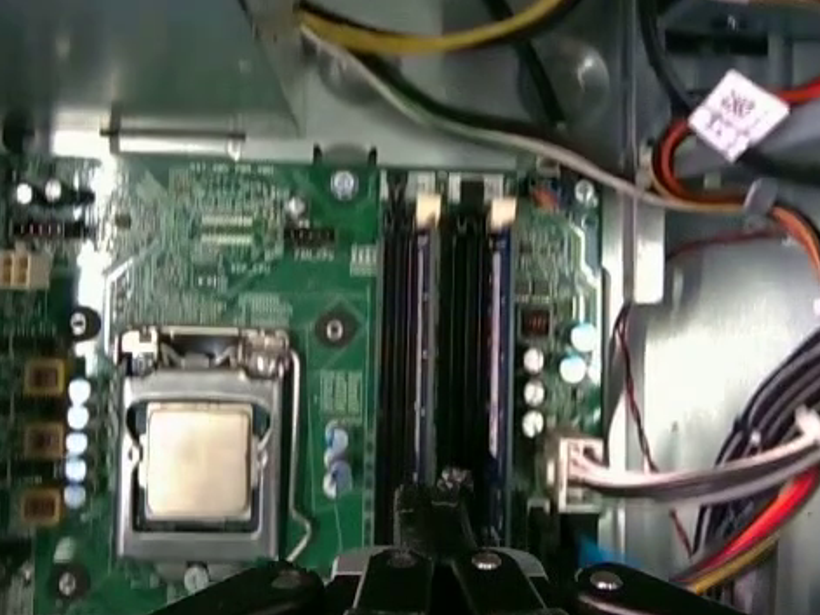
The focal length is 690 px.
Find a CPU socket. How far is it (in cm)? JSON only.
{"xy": [199, 493], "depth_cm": 19.6}
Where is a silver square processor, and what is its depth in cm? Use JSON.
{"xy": [199, 446], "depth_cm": 19.6}
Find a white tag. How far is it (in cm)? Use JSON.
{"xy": [740, 112], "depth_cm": 13.8}
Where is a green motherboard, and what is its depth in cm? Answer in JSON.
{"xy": [117, 391], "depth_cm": 19.9}
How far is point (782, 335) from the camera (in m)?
0.226
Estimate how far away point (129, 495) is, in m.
0.195
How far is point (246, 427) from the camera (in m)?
0.197
